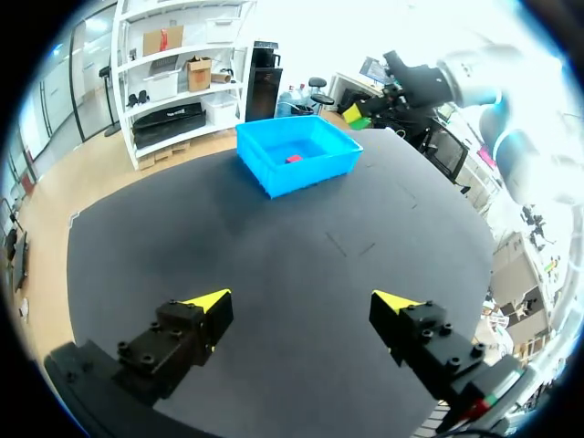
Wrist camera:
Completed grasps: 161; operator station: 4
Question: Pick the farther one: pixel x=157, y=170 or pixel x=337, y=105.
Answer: Pixel x=337, y=105

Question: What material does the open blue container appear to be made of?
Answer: Plastic

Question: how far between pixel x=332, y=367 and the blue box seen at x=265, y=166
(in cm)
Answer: 31.1 cm

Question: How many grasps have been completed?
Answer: 161 grasps

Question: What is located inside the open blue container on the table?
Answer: A small red object is in the blue container.

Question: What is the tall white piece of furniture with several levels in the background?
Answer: A shelving unit

